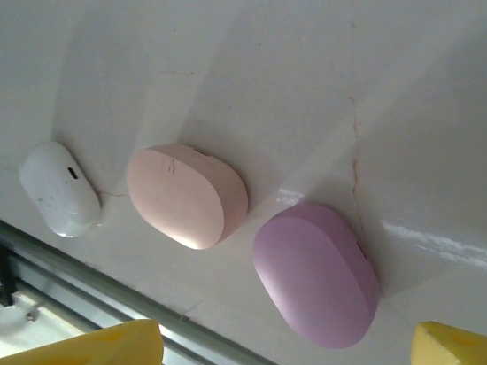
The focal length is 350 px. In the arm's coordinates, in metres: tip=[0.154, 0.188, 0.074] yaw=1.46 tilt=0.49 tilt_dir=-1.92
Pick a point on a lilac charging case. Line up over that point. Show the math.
Lilac charging case: pixel (317, 275)
Spot straight below the gripper: (337, 269)
Offset right in the picture: about -0.008 m
Offset up in the picture: about -0.004 m
Picture right, in the arm's axes = (cos(yaw), sin(yaw)) = (cos(1.46), sin(1.46)) = (0.111, 0.994)
Picture up, in the arm's axes = (-sin(yaw), cos(yaw)) = (-0.994, 0.111)
Move = offset right * picture right + offset up * picture up = -0.008 * (0.111, 0.994) + (-0.004) * (-0.994, 0.111) = (0.003, -0.008) m
Target = tip + move = (0.154, 0.188) + (0.003, -0.008) = (0.157, 0.180) m
Distance to move = sqrt(0.003^2 + (-0.008)^2) = 0.009 m
Lined up already (within 0.02 m)? 0.009 < 0.02, so yes
